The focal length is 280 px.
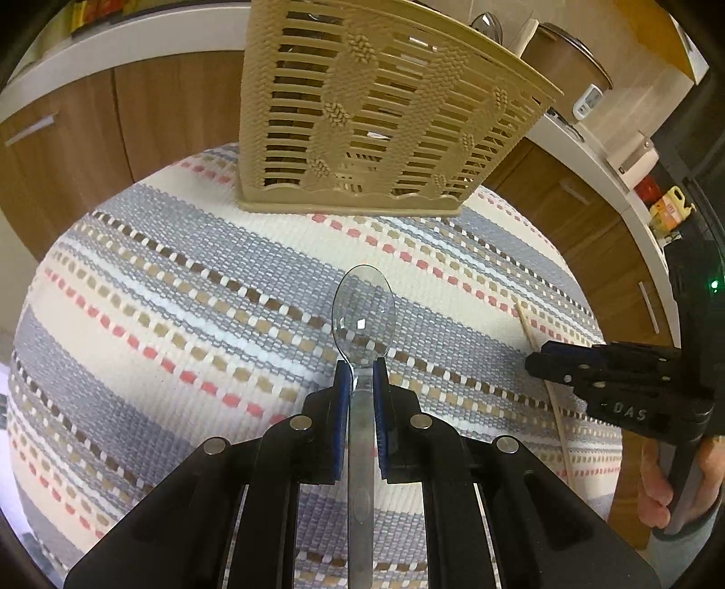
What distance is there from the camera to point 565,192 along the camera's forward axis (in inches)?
17.44

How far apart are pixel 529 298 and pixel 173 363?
10.60 inches

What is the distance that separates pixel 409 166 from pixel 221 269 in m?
0.131

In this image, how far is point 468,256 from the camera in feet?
0.696

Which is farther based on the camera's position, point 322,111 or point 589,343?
point 589,343

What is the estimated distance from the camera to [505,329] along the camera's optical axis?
0.194 meters

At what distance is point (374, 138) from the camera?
5.35 inches

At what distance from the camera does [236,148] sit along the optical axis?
0.611 feet

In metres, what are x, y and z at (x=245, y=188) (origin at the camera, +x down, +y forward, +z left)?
(-0.069, 0.153, 0.072)

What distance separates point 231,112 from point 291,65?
0.225 meters

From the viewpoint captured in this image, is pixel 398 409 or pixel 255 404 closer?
pixel 398 409

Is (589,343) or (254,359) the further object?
(589,343)

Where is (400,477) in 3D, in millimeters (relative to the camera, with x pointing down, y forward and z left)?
(49, 65, -11)

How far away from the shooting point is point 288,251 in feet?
0.537

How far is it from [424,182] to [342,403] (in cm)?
15.6

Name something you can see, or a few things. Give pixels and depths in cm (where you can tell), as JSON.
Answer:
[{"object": "basket", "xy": [380, 113], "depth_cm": 11.9}, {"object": "clear spoon", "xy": [363, 311]}]

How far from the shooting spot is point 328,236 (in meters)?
0.177

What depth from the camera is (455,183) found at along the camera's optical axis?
190 millimetres
